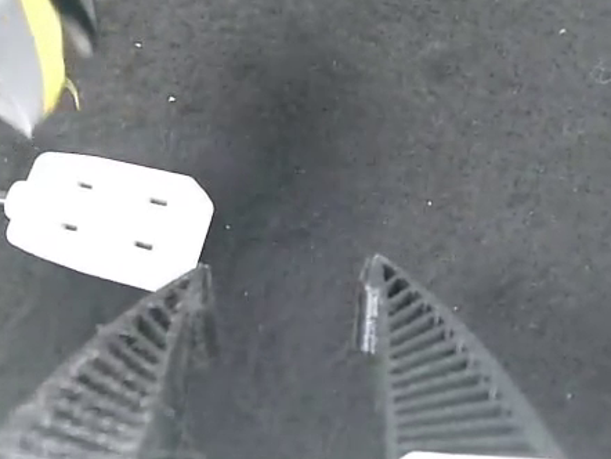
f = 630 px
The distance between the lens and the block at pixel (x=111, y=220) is 16 cm.
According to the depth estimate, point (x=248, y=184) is 18 cm from the camera.
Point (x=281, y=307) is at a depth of 17 cm.
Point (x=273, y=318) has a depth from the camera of 17 cm.
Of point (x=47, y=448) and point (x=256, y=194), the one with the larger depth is point (x=256, y=194).
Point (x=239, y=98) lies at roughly 19 cm from the camera.
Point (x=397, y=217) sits 18 cm from the camera.
